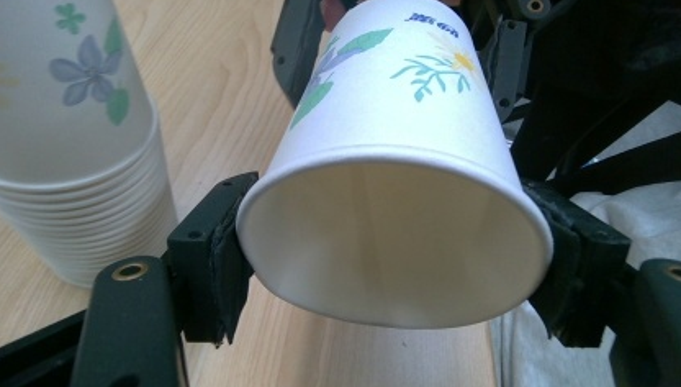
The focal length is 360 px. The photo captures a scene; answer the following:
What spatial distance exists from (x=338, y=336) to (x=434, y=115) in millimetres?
186

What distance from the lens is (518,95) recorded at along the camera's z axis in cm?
12.1

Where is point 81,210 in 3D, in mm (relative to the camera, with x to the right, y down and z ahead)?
(-108, 7, 146)

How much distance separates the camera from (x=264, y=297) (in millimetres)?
221

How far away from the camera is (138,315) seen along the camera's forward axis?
0.053m

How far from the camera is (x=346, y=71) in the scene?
77 mm

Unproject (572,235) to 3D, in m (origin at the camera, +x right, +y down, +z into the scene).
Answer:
(0.045, 0.008, 0.069)

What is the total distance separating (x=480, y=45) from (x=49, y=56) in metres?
0.145

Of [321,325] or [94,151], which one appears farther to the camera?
[321,325]

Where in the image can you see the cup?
[395, 184]

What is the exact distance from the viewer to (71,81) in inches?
4.41

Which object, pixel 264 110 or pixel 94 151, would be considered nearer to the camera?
pixel 94 151

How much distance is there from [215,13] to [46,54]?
33.3 centimetres

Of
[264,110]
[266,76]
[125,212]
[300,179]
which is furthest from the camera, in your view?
[266,76]

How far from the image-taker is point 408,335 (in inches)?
9.02

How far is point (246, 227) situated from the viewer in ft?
0.237

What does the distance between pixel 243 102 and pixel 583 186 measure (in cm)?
35.4

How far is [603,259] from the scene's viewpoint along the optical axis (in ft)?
0.216
